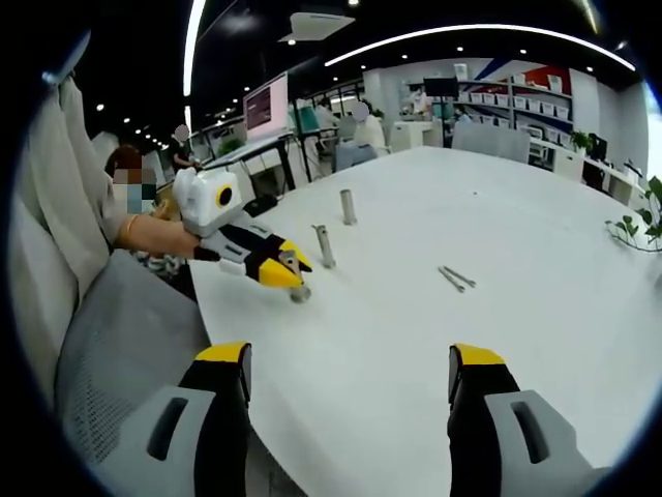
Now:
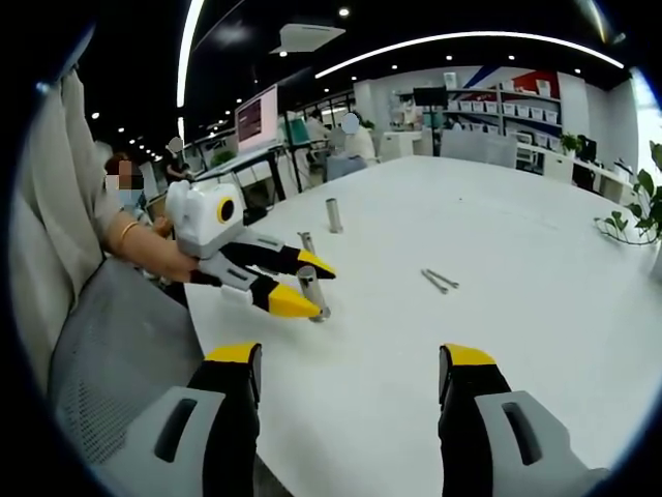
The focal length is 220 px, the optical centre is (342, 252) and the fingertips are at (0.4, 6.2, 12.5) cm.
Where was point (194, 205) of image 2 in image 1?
[197, 191]
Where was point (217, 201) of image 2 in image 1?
[217, 188]
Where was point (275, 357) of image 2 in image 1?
[281, 349]
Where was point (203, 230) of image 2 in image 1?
[203, 213]
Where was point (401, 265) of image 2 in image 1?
[415, 261]
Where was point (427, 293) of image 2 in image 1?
[443, 290]
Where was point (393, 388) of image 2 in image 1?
[403, 386]
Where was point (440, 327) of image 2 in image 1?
[454, 326]
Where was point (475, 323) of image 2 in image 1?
[488, 323]
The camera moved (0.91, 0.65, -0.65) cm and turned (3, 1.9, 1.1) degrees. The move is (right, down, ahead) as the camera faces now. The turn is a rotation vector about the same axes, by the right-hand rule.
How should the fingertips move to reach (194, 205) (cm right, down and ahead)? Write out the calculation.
In image 1: (197, 191)
Lens distortion: too large to triangulate
Estimated depth ≈ 17.0 cm
Right of the camera ≈ -13.9 cm
Down from the camera ≈ -4.4 cm
From the fingertips = (right, down, depth) − fingertips = (-13.9, -4.4, 17.0) − (0.4, 6.2, 12.5) = (-14.3, -10.6, 4.5) cm
Between the fingers? no
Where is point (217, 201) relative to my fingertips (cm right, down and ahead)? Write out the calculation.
In image 1: (217, 188)
Lens distortion: too large to triangulate
Estimated depth ≈ 18.3 cm
Right of the camera ≈ -12.0 cm
Down from the camera ≈ -4.9 cm
From the fingertips = (right, down, depth) − fingertips = (-12.0, -4.9, 18.3) − (0.4, 6.2, 12.5) = (-12.4, -11.1, 5.8) cm
Between the fingers? no
